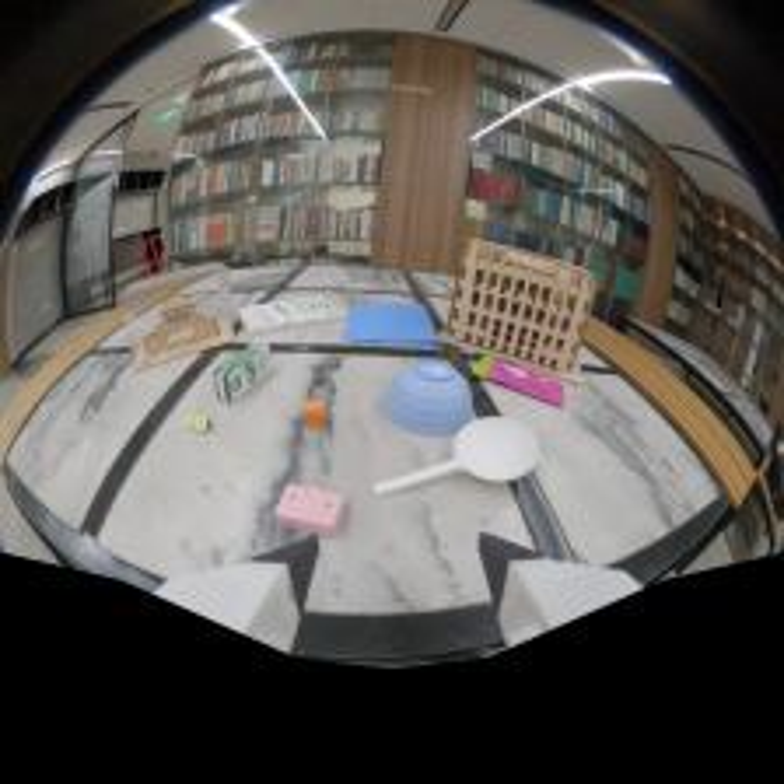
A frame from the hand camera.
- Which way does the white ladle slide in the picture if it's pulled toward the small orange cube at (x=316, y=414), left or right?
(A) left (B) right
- (A) left
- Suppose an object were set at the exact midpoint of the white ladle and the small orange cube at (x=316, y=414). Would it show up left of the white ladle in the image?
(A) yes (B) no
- (A) yes
